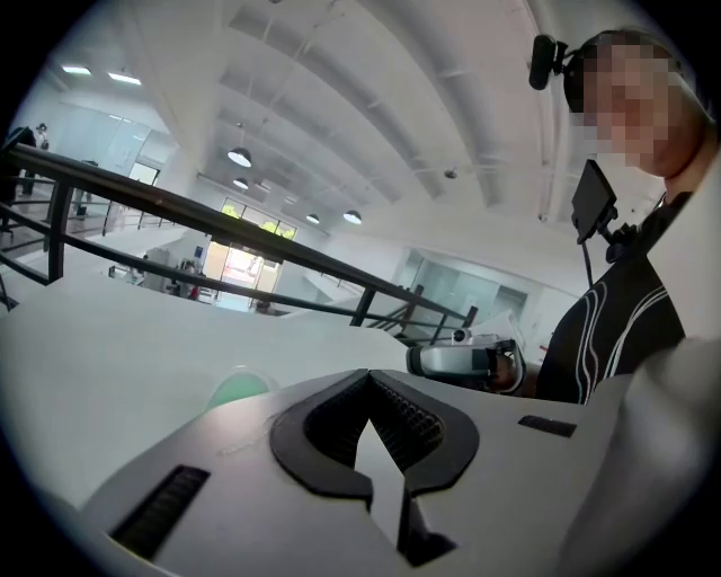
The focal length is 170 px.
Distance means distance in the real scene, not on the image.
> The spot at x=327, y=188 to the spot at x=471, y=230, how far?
5.86 metres.
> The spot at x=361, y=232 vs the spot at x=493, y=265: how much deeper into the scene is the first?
3.71 metres.
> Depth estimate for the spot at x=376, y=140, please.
3.53 metres.
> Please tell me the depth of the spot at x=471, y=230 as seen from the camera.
4.27 metres.
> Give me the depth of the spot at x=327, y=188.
6.65 metres.
